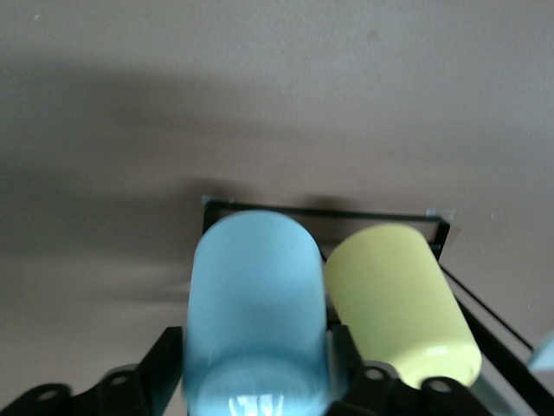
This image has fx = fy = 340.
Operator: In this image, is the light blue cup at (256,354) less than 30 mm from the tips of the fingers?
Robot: No
